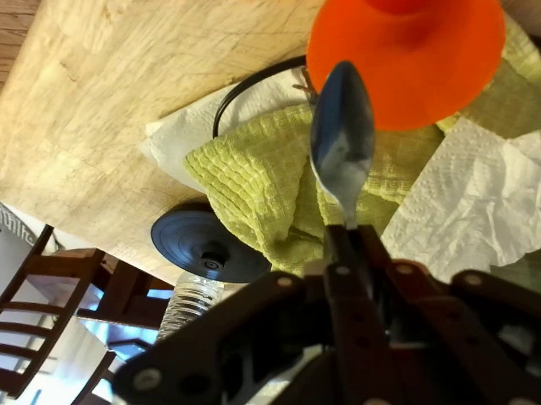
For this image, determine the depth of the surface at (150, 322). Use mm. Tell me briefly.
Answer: The camera is 1210 millimeters from the surface at (150, 322).
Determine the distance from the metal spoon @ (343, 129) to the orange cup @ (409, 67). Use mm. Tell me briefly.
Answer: My estimate is 87 millimeters.
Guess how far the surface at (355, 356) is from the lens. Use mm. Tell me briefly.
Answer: Looks like 82 millimeters.
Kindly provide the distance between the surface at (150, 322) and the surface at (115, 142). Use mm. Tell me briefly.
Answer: My estimate is 951 millimeters.
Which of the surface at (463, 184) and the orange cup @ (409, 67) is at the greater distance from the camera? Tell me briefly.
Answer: The surface at (463, 184) is the farther one.
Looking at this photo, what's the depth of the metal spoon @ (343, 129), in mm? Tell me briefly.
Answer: Estimated at 150 millimeters.
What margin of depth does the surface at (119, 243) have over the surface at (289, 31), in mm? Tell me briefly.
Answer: Close to 265 millimeters.
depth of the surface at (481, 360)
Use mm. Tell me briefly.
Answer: 80 millimeters from the camera.
